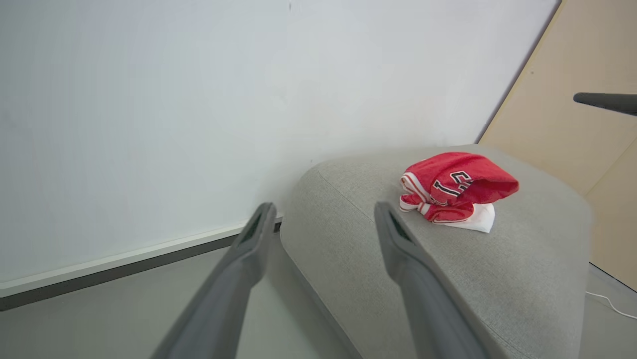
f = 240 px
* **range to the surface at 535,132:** 113.9 centimetres
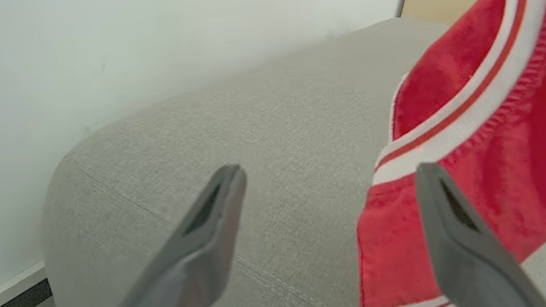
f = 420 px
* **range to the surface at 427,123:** 18.5 centimetres
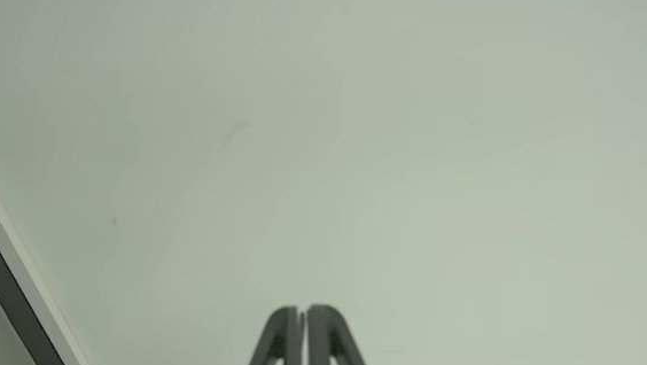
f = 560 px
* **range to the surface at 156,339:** 70.6 centimetres
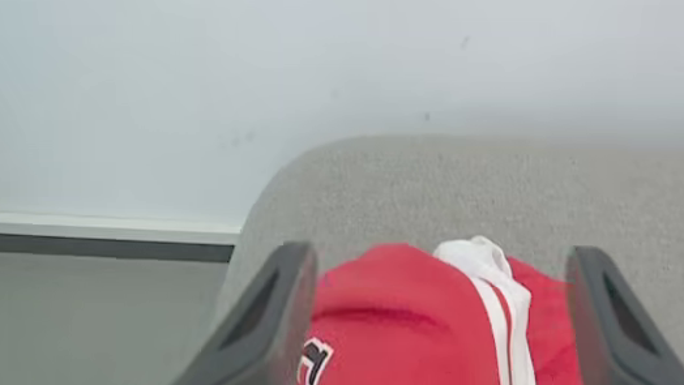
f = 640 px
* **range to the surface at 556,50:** 52.5 centimetres
